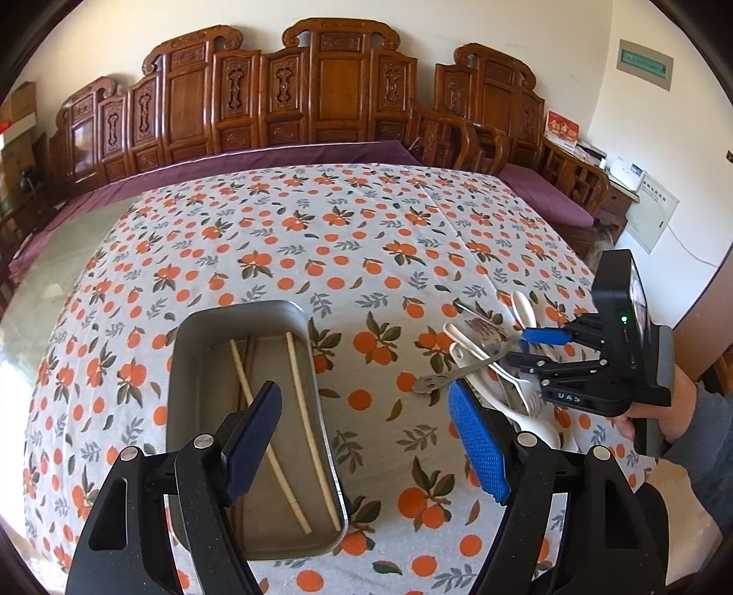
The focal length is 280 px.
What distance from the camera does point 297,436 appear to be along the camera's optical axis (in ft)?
0.72

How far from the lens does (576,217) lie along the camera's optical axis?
90.1cm

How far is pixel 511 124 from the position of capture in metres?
1.14

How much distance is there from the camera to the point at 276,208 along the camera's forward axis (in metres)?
0.46

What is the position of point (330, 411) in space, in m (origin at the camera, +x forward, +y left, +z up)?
(0.241, 0.032, -0.090)

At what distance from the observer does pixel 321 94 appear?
0.96m

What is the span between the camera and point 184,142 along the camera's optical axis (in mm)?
933

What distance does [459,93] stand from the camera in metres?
1.03

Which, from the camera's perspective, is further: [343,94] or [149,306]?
[343,94]

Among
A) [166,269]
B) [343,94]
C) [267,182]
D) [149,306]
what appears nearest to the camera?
[149,306]

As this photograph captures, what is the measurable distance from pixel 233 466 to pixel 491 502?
0.750 ft

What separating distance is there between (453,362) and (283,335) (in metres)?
0.18

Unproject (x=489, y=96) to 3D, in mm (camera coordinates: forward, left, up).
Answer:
(1039, -643, 1115)

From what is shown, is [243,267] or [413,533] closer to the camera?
[413,533]

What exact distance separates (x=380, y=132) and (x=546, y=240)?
0.97 m

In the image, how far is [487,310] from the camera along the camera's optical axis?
1.123 feet

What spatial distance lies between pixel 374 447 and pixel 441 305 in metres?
0.19

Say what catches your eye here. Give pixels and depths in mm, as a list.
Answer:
- table (367, 229): 434 mm
- purple-cushioned bench (544, 192): 963 mm
- grey metal tray (183, 366): 212 mm
